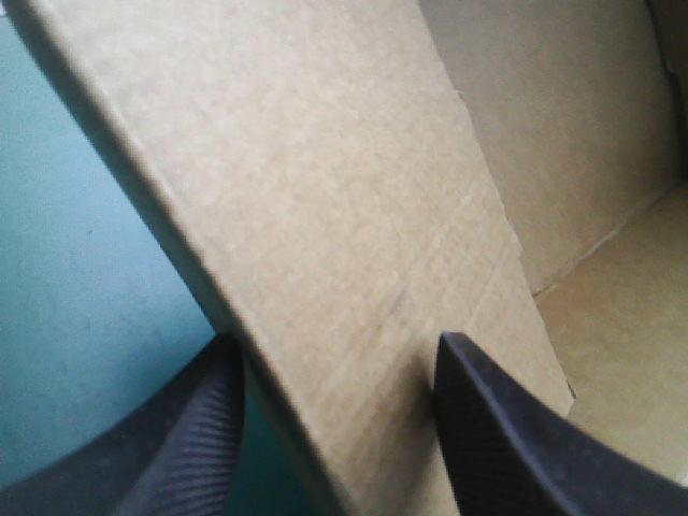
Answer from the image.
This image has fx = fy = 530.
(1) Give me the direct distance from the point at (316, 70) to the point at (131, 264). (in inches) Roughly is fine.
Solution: 8 in
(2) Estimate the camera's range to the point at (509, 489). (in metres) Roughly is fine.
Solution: 0.08 m
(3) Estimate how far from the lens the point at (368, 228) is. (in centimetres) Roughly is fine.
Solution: 13 cm
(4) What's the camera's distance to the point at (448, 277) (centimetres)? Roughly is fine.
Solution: 15 cm
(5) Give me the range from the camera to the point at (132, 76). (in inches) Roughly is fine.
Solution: 4 in
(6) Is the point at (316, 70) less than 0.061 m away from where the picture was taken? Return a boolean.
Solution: False
